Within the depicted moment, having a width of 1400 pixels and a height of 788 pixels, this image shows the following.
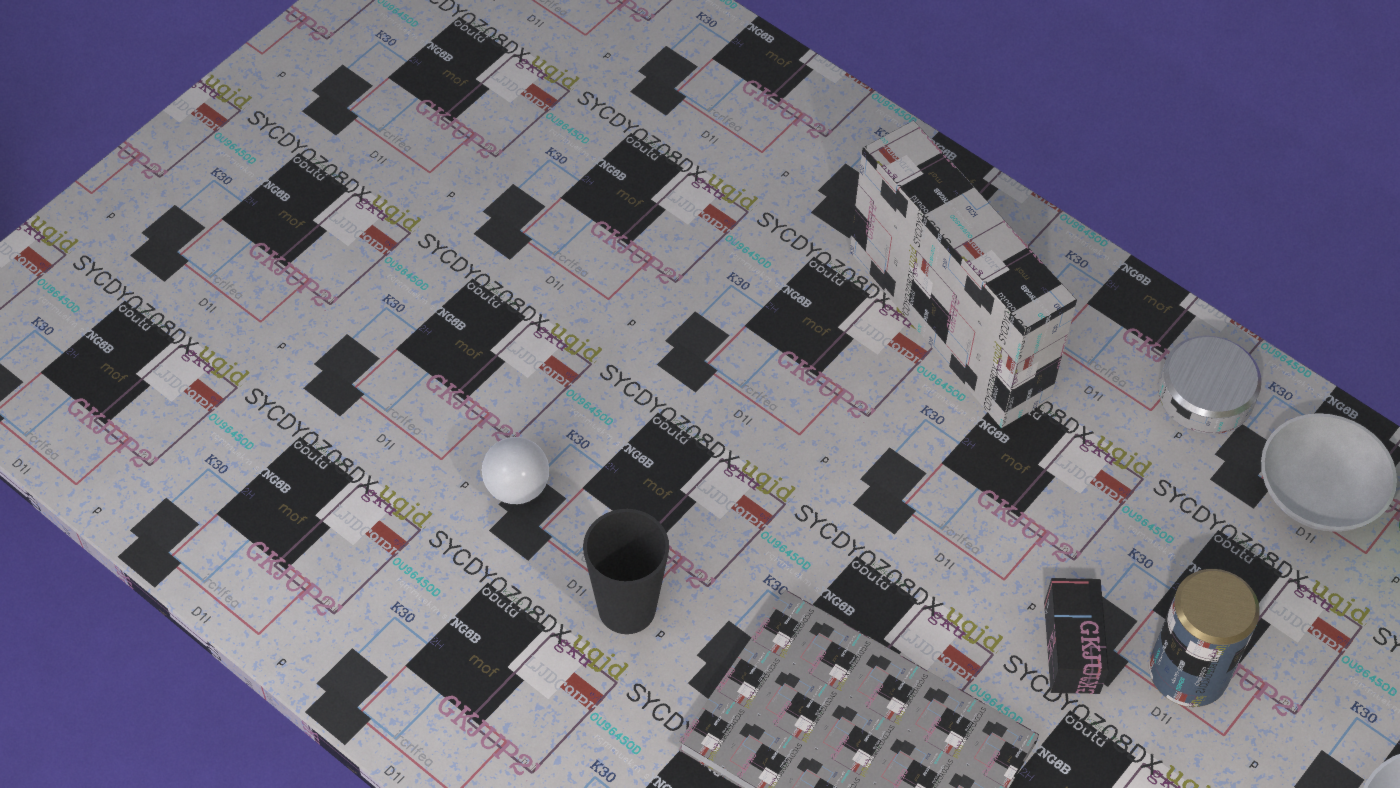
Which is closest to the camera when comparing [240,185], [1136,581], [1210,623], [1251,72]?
[1210,623]

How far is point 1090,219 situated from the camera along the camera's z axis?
9.779ft

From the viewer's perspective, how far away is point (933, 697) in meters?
1.94

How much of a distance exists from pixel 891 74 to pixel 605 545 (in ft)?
4.28

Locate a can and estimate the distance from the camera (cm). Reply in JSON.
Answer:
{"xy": [1203, 637], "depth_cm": 186.1}

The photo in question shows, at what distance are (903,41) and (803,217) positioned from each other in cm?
97.2

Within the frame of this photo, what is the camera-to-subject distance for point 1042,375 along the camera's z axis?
2.06 metres

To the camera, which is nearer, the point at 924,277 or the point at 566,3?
the point at 924,277

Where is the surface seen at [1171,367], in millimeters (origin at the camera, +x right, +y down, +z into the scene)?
(409, -23, 2095)

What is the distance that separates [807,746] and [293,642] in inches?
16.90

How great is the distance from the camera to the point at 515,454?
2010 millimetres

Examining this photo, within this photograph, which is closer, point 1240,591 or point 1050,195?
point 1240,591

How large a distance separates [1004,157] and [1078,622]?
1.18 m

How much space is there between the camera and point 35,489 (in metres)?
2.05

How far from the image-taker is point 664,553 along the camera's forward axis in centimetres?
191.2

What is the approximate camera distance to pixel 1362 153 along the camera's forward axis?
9.986 ft

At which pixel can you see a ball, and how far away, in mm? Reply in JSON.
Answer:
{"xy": [515, 470], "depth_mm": 2006}

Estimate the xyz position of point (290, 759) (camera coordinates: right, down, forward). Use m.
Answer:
(-0.437, 0.390, 2.579)

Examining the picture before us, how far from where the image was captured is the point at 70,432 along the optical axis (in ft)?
6.82
